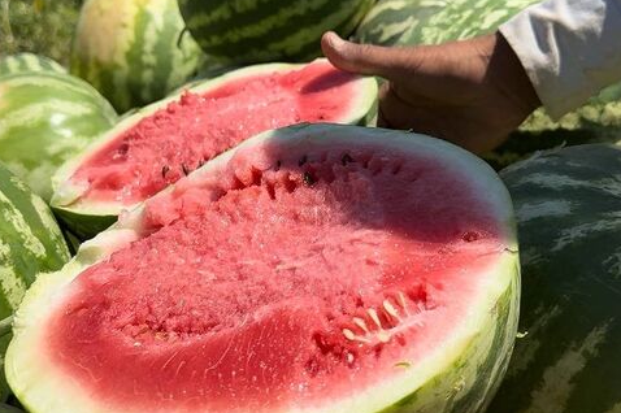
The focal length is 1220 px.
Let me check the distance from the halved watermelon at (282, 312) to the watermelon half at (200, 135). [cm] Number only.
32.2
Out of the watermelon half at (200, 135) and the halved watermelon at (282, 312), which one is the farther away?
watermelon half
